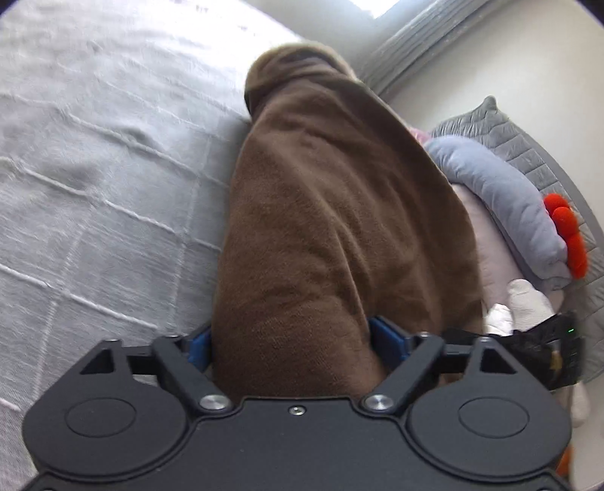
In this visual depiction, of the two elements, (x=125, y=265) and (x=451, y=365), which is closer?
(x=451, y=365)

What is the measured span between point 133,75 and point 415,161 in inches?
12.25

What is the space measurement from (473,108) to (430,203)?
1969 mm

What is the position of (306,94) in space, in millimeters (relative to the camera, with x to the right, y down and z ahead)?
(10, -138, 215)

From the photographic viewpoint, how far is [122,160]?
0.590 feet

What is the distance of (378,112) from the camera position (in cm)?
21.8

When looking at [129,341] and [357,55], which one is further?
[357,55]

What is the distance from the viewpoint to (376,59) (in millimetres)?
1837

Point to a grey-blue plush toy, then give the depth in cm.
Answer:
(509, 199), 65.7 cm

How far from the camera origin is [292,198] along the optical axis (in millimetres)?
157

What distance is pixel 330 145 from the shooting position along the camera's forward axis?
200mm

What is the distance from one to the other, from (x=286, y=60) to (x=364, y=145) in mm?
142

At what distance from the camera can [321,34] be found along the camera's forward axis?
5.811ft

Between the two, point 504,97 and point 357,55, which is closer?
point 504,97

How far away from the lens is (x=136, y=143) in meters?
0.195

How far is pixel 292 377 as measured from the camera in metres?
0.108

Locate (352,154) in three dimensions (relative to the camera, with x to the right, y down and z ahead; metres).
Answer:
(0.044, -0.077, 0.204)

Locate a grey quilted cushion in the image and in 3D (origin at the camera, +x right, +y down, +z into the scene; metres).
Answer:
[509,128], at (1.279, -0.753, 1.180)

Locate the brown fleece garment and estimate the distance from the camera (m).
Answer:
[332,226], 0.151 m

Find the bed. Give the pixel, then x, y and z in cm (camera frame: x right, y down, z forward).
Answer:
[94,150], at (-15.5, -8.0, 16.5)

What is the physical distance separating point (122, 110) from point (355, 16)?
7.861ft
